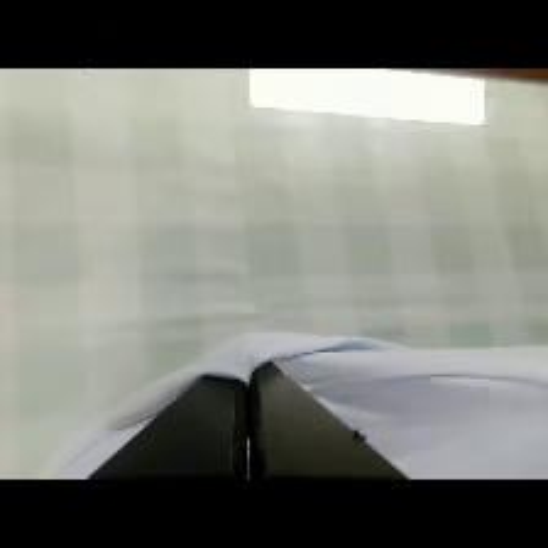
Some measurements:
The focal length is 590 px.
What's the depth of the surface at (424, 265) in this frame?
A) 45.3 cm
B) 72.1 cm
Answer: A
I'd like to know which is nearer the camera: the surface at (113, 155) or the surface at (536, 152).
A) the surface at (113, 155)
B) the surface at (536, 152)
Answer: A
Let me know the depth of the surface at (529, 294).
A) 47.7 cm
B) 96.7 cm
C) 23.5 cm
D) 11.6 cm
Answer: A
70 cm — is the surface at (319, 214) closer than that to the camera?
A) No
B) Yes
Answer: B
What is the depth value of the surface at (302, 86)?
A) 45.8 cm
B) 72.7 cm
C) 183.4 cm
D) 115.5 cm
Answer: A
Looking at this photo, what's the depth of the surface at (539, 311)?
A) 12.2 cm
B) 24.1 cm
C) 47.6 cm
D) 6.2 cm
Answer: C
